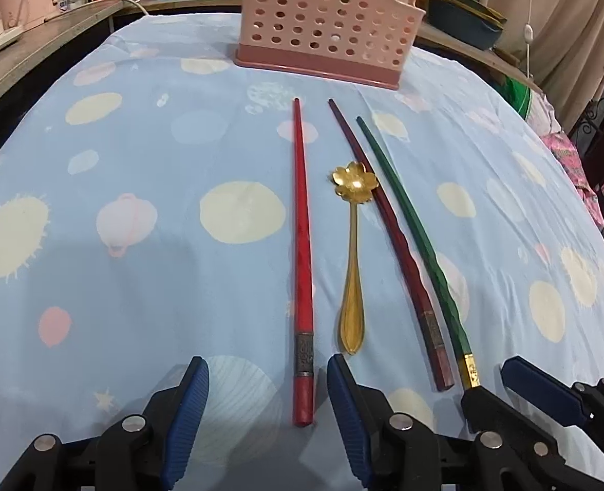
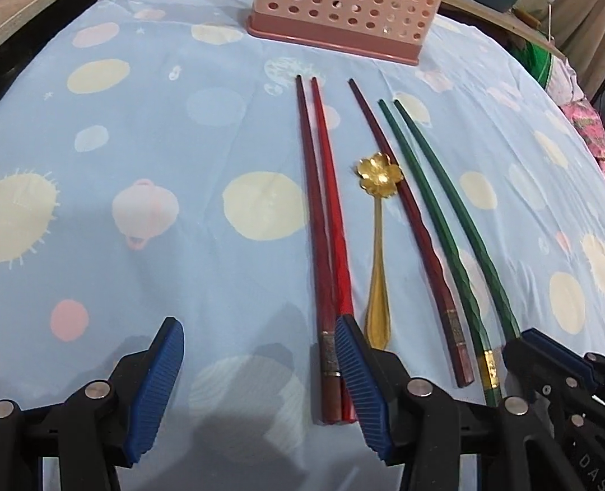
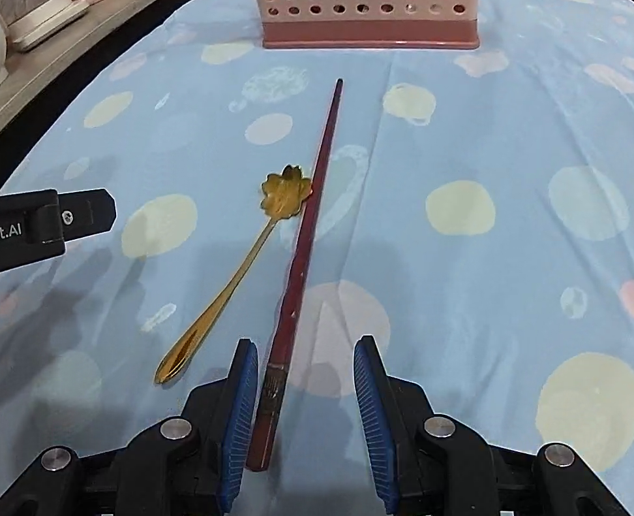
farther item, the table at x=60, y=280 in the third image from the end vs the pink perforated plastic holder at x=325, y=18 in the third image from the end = The pink perforated plastic holder
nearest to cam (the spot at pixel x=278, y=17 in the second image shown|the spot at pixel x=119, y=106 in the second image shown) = The spot at pixel x=119, y=106 in the second image shown
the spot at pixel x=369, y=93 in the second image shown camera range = 0.260 m
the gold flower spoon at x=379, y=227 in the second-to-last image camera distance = 0.189 m
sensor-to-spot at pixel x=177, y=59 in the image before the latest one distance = 0.235 m
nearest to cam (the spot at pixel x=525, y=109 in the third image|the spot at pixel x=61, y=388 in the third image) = The spot at pixel x=61, y=388 in the third image
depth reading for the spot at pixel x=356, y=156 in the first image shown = 0.218 m
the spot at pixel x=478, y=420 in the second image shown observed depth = 0.072 m
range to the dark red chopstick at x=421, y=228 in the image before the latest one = 0.191 m
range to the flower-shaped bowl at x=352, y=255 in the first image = 0.166 m
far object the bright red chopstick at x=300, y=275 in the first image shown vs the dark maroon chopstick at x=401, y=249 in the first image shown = The dark maroon chopstick
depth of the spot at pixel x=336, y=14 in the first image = 0.246 m
